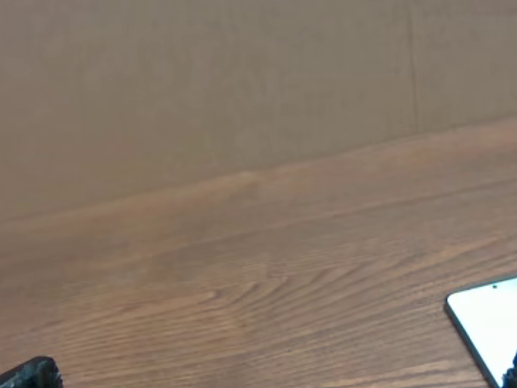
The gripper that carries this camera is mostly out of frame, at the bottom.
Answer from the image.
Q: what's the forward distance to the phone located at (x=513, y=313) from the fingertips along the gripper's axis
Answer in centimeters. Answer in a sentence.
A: The approach-axis offset between the TCP and the phone located at (x=513, y=313) is 18 cm.
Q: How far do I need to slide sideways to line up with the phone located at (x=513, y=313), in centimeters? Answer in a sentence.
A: The horizontal offset in the image from the tool tip to the phone located at (x=513, y=313) is 15 cm right.
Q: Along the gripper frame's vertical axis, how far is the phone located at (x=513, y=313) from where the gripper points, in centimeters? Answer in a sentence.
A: The TCP, moving up or down in the end effector's frame to center on the phone located at (x=513, y=313), needs to go 12 cm down.
